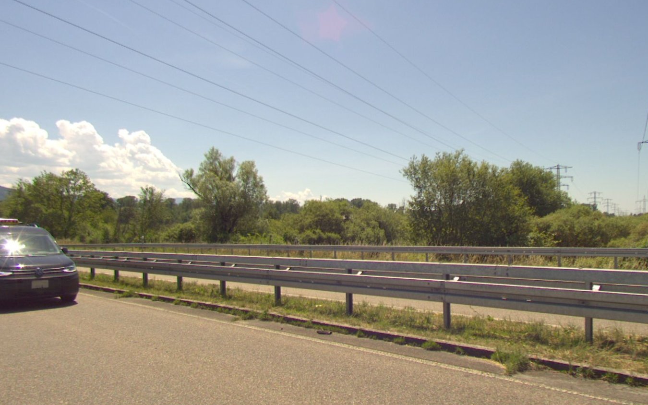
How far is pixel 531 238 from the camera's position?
94.3ft

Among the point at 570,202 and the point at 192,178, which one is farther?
the point at 192,178

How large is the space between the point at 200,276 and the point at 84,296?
13.0 feet

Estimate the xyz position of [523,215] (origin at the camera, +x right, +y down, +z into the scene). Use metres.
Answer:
(13.43, 0.85, 31.23)

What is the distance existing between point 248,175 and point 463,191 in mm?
29497

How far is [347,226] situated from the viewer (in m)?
47.7

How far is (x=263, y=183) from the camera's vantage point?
53931 millimetres

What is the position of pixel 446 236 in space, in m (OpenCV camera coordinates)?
(7.94, 2.15, 30.36)

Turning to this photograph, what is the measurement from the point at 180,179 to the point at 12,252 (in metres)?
46.0

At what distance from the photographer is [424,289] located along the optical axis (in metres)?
6.88

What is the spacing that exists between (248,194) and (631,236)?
38245 millimetres

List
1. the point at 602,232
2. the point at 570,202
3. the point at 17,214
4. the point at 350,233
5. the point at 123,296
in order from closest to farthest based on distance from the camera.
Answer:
the point at 123,296 < the point at 602,232 < the point at 350,233 < the point at 570,202 < the point at 17,214

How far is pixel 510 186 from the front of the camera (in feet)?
101

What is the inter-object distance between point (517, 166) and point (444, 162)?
27.9 metres

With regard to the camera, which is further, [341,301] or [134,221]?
[134,221]

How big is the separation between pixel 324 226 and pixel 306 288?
3802 cm

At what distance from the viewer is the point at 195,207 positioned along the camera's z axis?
197 feet

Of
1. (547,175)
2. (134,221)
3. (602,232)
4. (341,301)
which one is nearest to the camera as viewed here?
(341,301)

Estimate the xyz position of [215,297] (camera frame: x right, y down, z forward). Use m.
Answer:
(-2.43, 2.10, 10.94)

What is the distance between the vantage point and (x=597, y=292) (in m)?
5.61

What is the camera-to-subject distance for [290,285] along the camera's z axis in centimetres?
890

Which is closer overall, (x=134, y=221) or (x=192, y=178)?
(x=192, y=178)

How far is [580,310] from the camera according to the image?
5232 mm
